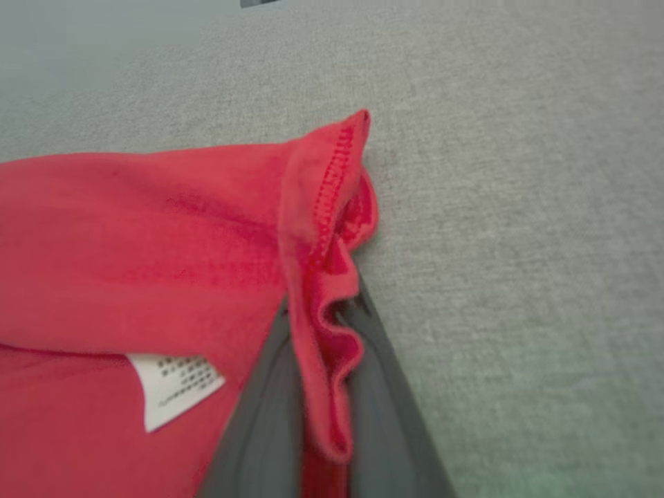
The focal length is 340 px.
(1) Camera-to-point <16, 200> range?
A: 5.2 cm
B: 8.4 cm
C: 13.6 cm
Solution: C
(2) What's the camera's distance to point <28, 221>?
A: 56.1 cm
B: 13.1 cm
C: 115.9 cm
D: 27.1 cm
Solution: B
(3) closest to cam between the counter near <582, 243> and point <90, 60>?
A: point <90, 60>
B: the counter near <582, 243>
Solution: B
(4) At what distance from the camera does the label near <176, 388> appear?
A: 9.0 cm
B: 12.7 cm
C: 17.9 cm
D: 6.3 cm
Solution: A
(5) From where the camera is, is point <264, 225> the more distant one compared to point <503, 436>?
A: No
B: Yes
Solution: B
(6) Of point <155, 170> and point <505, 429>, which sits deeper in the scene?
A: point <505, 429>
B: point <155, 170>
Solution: B
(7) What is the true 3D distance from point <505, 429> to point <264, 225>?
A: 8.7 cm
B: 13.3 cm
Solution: A
